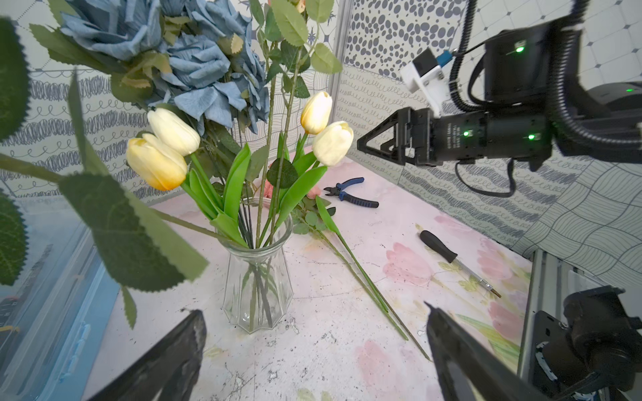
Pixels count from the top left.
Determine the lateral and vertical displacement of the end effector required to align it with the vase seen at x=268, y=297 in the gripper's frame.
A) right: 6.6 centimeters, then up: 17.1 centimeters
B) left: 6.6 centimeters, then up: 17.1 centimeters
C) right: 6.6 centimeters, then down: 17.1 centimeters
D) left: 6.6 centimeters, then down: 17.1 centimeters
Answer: D
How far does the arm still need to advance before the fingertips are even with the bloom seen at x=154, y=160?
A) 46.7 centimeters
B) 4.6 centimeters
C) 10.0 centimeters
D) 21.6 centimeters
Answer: C
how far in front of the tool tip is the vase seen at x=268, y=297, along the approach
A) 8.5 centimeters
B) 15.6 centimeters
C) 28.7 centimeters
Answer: B
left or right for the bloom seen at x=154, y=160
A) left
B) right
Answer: A
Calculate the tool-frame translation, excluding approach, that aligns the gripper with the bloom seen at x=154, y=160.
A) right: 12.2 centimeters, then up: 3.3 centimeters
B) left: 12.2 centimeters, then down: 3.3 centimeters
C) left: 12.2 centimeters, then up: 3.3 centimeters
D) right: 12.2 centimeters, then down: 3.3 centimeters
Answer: C
